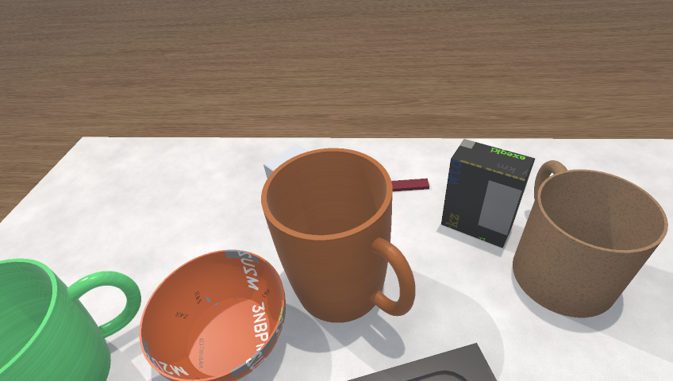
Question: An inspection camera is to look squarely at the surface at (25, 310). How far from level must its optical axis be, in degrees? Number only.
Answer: 6

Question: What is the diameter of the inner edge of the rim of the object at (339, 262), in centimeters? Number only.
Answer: 7.9

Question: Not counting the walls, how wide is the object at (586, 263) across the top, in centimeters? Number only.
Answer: 7.3

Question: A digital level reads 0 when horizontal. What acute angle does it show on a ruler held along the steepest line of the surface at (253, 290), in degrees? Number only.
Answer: 52

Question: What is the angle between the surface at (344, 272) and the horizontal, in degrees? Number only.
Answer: 88

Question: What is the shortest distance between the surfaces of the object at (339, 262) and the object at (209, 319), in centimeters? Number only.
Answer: 0.5

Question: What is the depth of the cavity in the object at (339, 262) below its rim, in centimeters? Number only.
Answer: 10.7

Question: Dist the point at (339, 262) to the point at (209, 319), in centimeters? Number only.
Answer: 13.6

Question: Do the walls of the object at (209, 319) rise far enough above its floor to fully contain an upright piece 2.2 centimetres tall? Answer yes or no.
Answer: yes

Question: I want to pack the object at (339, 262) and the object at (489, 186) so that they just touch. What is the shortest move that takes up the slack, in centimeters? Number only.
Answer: 6.9

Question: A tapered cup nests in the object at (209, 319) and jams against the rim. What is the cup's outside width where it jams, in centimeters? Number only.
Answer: 9.7

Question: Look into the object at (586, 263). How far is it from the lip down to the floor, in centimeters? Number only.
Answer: 7.4

